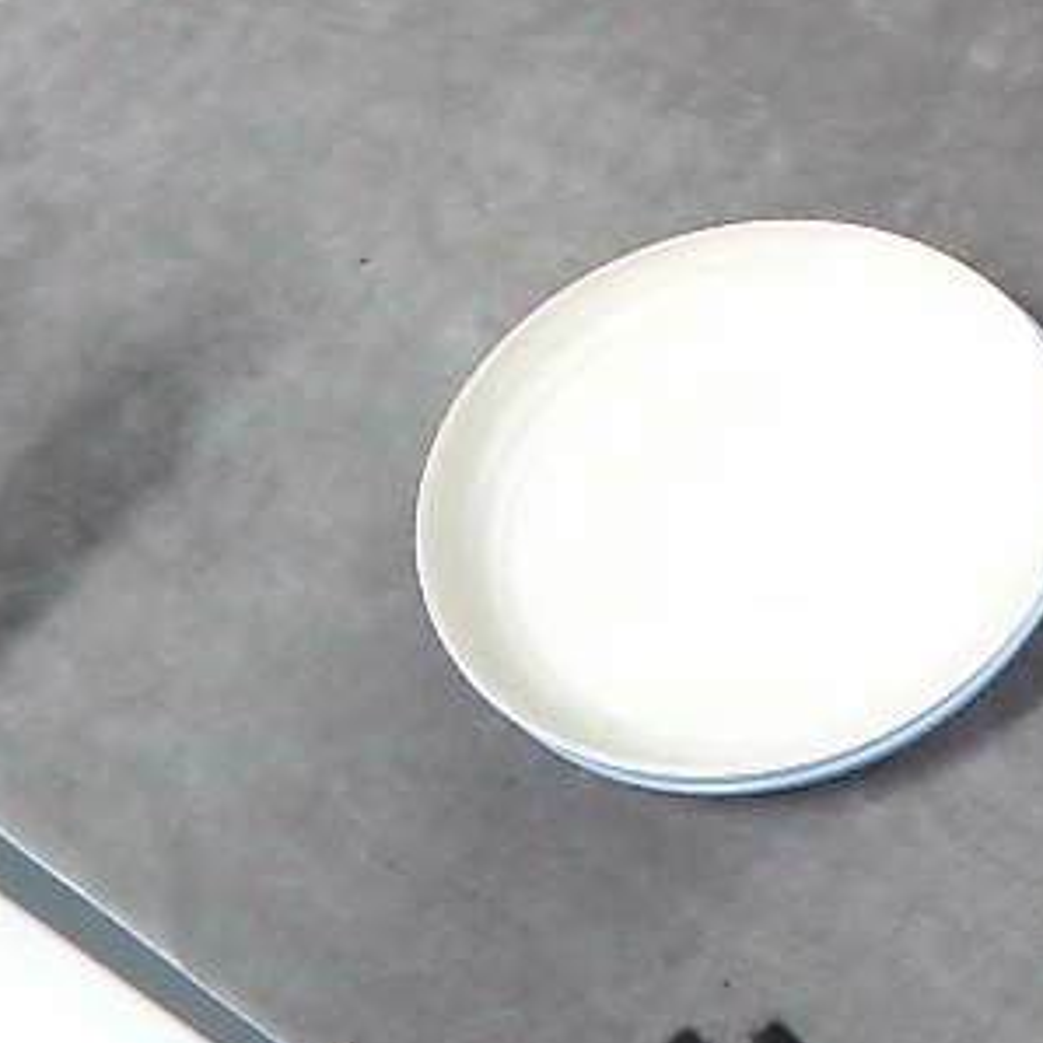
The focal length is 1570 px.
### Width of the white plate at (754, 495) please. No need to be exact. Tell me briefly.
The white plate at (754, 495) is roughly 196 mm across.

